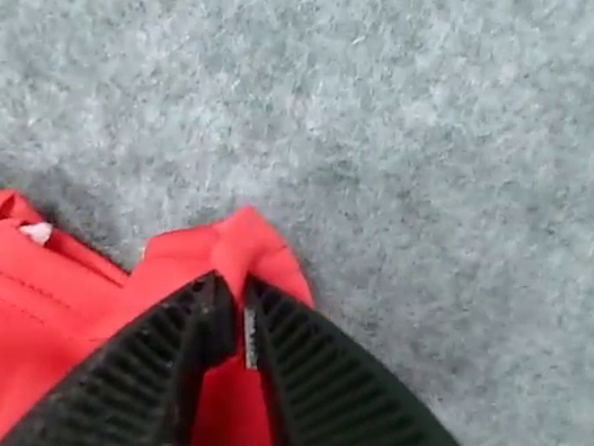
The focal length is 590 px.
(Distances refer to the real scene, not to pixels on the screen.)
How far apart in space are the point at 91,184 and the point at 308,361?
0.073 m

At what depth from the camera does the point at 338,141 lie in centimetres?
14.4

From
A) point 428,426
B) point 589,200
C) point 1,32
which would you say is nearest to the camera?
point 428,426

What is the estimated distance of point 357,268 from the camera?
15.6cm

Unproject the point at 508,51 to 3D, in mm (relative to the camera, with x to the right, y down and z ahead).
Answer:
(48, -39, 139)

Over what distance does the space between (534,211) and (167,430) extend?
10.6cm

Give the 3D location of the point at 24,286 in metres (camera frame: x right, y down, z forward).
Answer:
(-0.063, 0.015, 0.135)

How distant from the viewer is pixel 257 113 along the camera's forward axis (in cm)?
14.0

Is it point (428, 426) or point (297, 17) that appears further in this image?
point (297, 17)

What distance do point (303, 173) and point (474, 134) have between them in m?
0.042

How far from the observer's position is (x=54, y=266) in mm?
134

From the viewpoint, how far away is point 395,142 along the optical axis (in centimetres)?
14.5

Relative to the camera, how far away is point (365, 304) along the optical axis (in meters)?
0.160

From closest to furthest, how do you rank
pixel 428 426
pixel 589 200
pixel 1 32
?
pixel 428 426
pixel 1 32
pixel 589 200

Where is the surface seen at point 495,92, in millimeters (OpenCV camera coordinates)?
(46, -31, 142)

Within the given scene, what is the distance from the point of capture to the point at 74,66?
134 mm

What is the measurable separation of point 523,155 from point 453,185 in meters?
0.018

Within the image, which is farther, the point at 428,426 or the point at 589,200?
the point at 589,200

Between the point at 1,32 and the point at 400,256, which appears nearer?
the point at 1,32

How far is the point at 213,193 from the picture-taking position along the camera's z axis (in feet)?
0.481

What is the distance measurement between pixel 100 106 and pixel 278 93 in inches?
1.66

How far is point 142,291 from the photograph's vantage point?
13.9 centimetres

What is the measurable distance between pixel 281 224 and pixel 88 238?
0.160 feet
